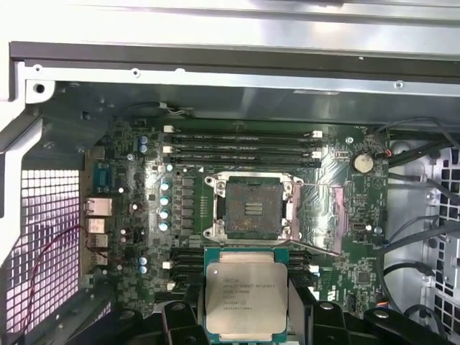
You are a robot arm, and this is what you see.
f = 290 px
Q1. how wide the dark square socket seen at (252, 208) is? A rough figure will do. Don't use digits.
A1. six centimetres

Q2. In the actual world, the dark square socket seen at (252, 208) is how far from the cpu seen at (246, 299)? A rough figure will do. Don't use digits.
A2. sixteen centimetres

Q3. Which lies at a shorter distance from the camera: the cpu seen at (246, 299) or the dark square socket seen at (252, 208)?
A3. the cpu

